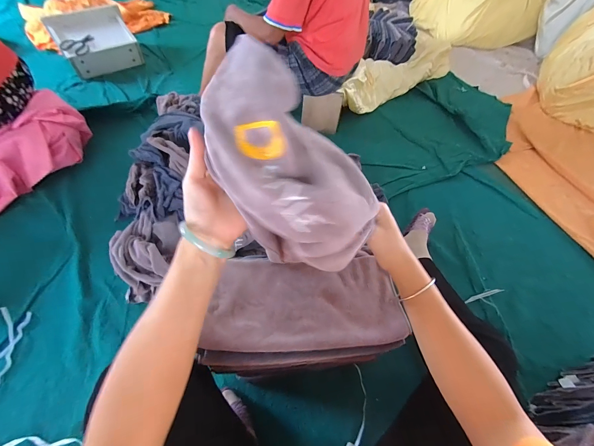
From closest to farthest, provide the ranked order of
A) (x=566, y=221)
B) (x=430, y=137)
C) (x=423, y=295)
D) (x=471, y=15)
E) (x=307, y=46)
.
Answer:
1. (x=423, y=295)
2. (x=307, y=46)
3. (x=566, y=221)
4. (x=430, y=137)
5. (x=471, y=15)

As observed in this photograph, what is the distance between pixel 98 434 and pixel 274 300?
10.27 inches

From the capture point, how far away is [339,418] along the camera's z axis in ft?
2.085

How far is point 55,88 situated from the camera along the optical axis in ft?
4.318

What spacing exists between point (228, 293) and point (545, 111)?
6.402 ft

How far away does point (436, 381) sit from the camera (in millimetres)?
358

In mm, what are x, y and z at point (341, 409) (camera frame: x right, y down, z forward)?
(108, 456, 645)

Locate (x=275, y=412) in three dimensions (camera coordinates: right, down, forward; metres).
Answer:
(-0.053, 0.462, 0.645)

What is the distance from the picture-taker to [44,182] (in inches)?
37.82

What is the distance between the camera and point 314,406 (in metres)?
0.650

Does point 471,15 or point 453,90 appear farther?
point 471,15

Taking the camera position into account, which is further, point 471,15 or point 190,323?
point 471,15

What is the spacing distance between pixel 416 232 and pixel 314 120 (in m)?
0.678

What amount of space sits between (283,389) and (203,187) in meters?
0.606

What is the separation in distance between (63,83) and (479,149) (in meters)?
2.072

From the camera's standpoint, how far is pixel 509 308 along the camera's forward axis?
837 millimetres

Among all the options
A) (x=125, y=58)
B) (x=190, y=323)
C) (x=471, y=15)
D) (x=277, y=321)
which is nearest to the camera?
(x=190, y=323)

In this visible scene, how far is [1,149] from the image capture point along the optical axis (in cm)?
87.1

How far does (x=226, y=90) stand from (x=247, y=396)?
0.695 m

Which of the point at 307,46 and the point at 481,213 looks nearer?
the point at 307,46

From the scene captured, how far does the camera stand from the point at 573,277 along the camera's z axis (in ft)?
2.933

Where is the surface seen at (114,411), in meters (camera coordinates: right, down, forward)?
(-0.162, 0.168, 0.235)

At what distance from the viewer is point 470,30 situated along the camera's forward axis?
1.760 meters
